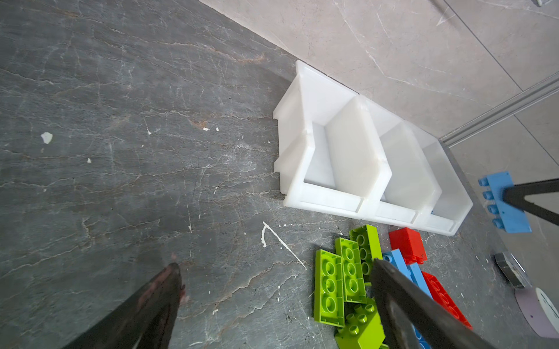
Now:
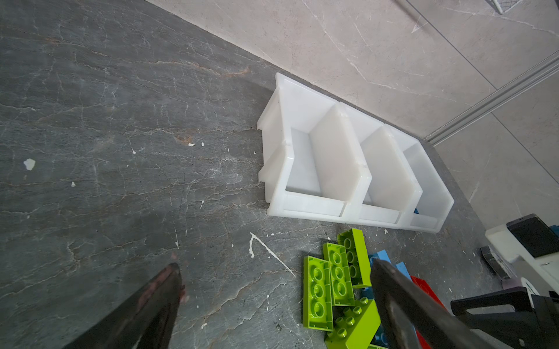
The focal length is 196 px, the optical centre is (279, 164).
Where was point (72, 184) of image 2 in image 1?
[88, 160]
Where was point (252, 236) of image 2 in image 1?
[265, 226]
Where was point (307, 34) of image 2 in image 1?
[326, 23]
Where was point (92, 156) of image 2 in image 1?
[108, 134]
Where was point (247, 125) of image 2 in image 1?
[262, 113]
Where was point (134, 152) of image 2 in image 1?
[149, 132]
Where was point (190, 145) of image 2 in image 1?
[205, 129]
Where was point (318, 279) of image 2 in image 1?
[330, 274]
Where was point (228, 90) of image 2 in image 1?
[244, 76]
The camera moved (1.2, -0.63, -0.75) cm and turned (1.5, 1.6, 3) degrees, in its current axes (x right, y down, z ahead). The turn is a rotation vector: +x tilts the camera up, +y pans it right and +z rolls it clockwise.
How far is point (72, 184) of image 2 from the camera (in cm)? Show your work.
Same point in image 1: (88, 160)
Lens distortion: small
Corrected for the turn = (88, 160) rotated by (-1.5, -1.6, -3) degrees = (77, 176)
Shift in y = 176 - 184 = -8 px, too small to triangulate
Depth by eye ≈ 17.1 cm
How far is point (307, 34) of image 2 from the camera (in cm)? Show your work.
Same point in image 1: (326, 23)
Lens distortion: small, but non-square pixels can throw off triangulation
Depth by eye ≈ 45.2 cm
